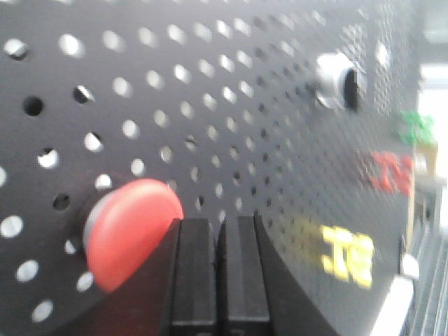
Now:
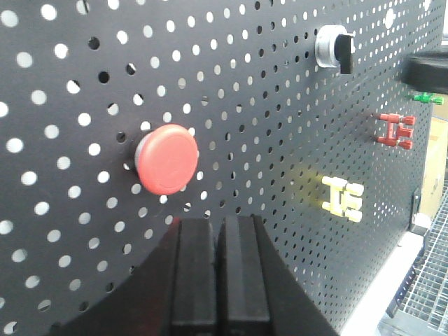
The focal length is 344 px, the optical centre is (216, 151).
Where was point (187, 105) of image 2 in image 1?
[167, 148]
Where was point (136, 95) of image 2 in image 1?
[89, 135]
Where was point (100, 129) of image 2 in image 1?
[24, 192]
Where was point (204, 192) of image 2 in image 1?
hidden
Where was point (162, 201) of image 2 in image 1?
hidden
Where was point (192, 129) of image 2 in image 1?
[173, 182]
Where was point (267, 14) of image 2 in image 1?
[267, 34]
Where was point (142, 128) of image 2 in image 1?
[97, 185]
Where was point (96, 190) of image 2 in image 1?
[15, 295]
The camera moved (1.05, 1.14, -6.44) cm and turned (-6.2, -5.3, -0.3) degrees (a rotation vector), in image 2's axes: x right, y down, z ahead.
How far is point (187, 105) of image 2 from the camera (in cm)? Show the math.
Same point in image 1: (167, 148)
Lens distortion: small
Without the rotation = (167, 148) rotated by (6.2, 5.3, 0.3) degrees = (199, 111)
Disparity in x = 199 - 187 = 12 px
Pixels from centre = 199 - 216 = -17 px
Depth = (focal length · move right - pixels from centre · move ahead) / disparity = (344 · 1.05 - (-17) · (-6.44)) / 12 = (361.2 - 109.48) / 12 = 251.72 / 12 = 21.0 cm
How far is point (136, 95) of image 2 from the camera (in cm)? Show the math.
Same point in image 1: (89, 135)
Lens distortion: small
Without the rotation = (89, 135) rotated by (6.2, 5.3, 0.3) degrees = (123, 98)
Disparity in x = 123 - 136 = -13 px
Pixels from centre = 123 - 216 = -93 px
Depth = (focal length · move right - pixels from centre · move ahead) / disparity = (344 · 1.05 - (-93) · (-6.44)) / (-13) = (361.2 - 598.92) / (-13) = -237.72 / (-13) = 18.3 cm
